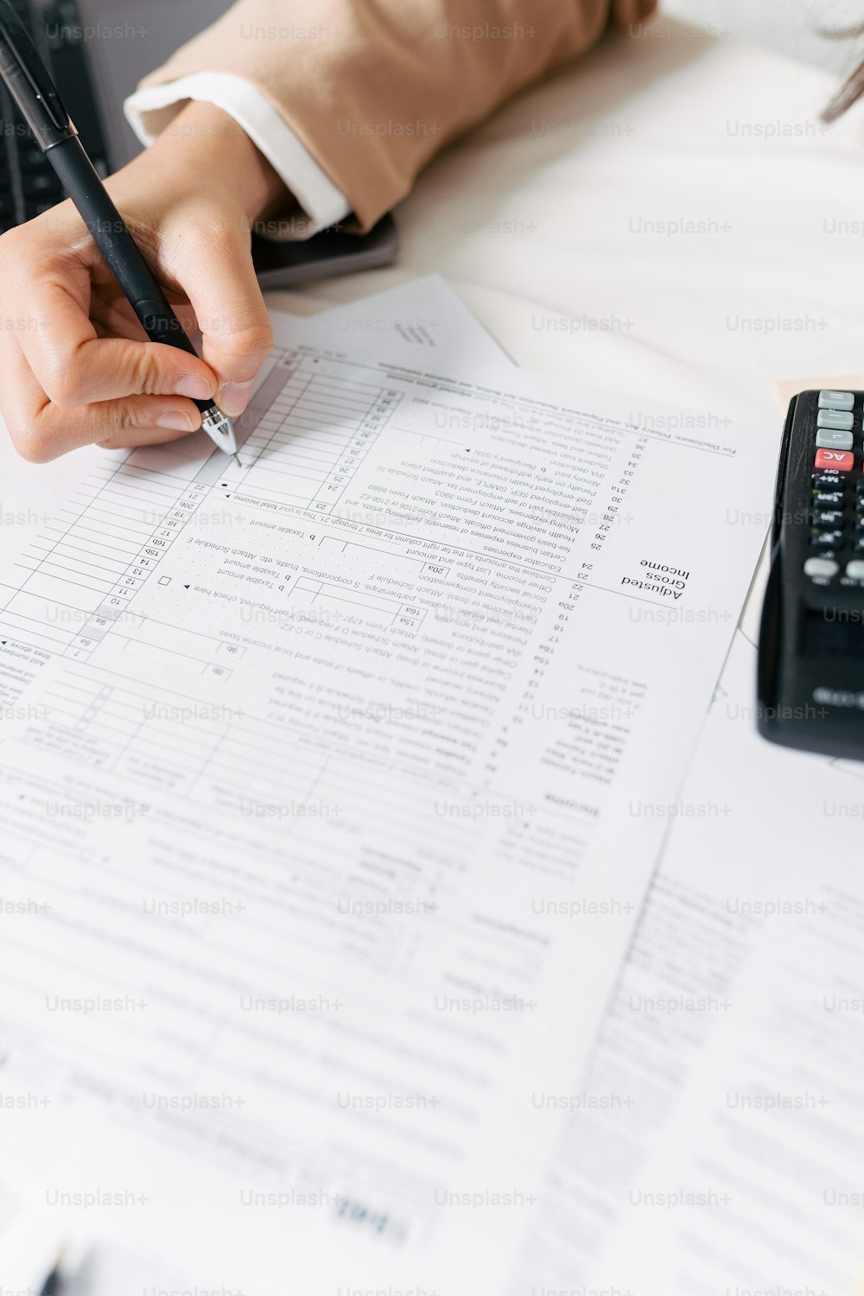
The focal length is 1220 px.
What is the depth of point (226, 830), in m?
0.36
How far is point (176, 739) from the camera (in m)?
0.38
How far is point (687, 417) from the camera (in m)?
0.45
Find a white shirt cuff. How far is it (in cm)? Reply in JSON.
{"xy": [256, 127], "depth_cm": 48.9}
